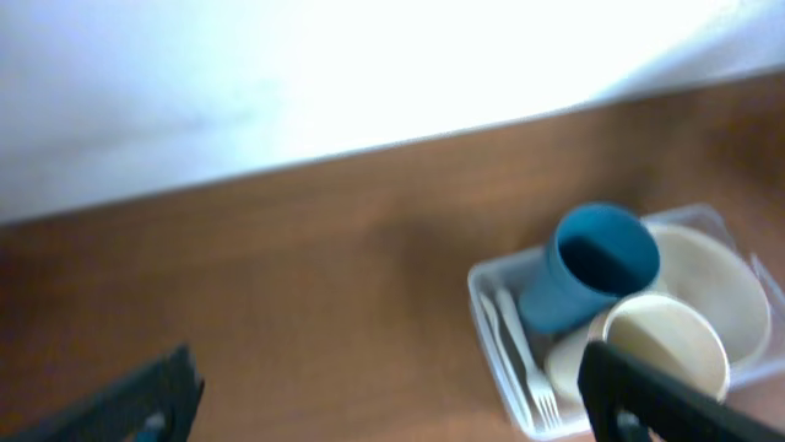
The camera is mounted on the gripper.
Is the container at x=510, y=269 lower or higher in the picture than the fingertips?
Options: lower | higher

higher

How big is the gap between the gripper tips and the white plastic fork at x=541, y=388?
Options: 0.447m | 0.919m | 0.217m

0.447m

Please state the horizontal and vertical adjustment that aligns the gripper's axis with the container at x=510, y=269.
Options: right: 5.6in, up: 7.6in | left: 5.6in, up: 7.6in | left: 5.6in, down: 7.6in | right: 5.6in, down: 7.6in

right: 5.6in, down: 7.6in

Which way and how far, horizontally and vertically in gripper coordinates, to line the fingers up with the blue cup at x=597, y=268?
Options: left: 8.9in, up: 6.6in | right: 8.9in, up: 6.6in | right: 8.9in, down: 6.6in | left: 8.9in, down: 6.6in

right: 8.9in, down: 6.6in

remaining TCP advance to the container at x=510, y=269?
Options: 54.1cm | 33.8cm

33.8cm

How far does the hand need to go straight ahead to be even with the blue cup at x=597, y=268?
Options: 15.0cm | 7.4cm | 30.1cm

30.1cm

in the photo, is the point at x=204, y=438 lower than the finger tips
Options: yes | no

yes

